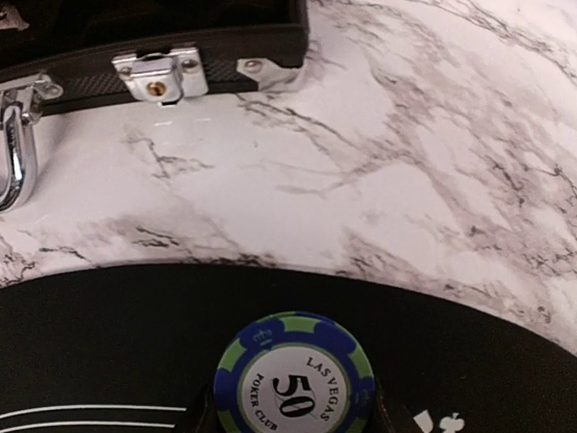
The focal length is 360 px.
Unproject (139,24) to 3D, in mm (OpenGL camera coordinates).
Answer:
(-46, 59, -93)

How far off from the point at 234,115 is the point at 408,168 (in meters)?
0.064

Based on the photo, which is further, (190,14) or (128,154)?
(128,154)

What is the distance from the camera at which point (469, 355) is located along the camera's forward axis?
100mm

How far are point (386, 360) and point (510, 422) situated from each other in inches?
2.15

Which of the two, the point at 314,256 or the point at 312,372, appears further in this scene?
the point at 314,256

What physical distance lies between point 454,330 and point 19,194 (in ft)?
0.507

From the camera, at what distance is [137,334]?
0.100 meters

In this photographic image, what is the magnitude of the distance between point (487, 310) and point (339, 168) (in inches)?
2.78

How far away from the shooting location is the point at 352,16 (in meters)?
0.137

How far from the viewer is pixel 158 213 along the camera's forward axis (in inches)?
4.42

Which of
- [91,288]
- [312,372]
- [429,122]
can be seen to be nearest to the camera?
[312,372]

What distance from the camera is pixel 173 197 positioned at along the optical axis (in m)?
0.114

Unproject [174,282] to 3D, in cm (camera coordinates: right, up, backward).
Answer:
(-3.5, -2.0, -10.5)

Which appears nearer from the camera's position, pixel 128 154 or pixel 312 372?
pixel 312 372

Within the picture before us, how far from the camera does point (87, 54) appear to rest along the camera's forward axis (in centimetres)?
9.0

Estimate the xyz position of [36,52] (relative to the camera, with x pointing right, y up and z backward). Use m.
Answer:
(-0.086, 0.056, -0.092)

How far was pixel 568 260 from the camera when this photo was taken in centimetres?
11.2

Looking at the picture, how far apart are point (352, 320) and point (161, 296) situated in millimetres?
58

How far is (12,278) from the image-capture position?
0.104 metres

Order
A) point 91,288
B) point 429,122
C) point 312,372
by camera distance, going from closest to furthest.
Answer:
1. point 312,372
2. point 91,288
3. point 429,122

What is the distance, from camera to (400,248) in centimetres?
11.1

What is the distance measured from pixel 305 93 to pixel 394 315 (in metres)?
0.082
